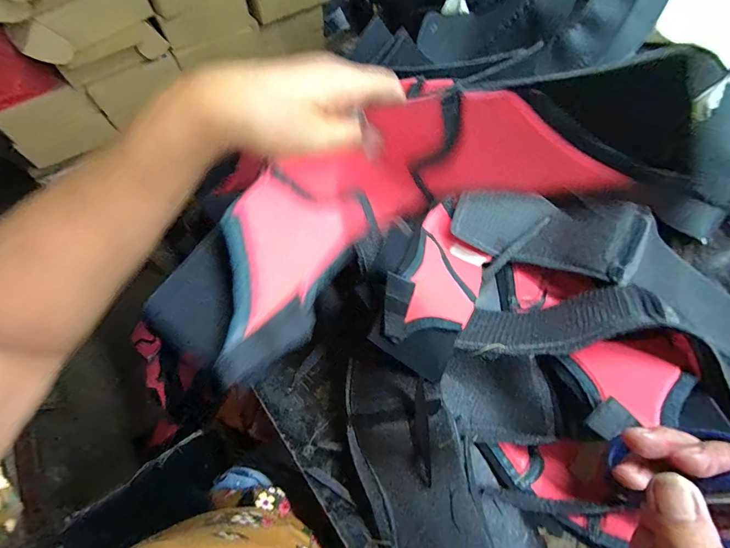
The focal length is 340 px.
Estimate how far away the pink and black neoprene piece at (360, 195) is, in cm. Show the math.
Opposite edges: (143, 314), (687, 59)
Real size ≈ 41.5 cm
Size in the image = √((687 − 143)² + (314 − 59)²) = 601 px
Distance from the camera = focal length × real size ÷ size in the image = 340 × 41.5 ÷ 601 = 23.5 cm
